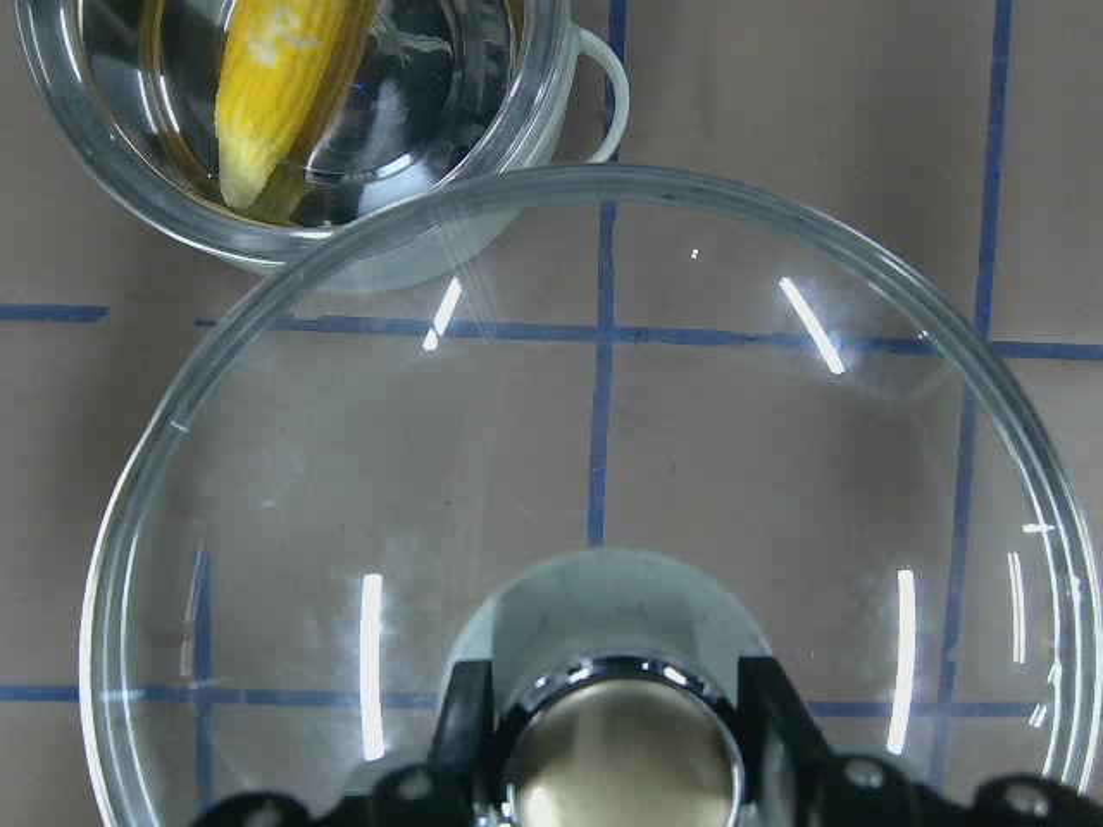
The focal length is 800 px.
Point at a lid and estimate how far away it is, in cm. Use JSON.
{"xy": [664, 362], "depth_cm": 49.8}
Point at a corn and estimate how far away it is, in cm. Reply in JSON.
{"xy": [285, 43], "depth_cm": 38.4}
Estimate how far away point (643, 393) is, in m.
0.499
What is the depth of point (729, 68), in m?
0.485
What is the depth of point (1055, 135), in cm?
49.5
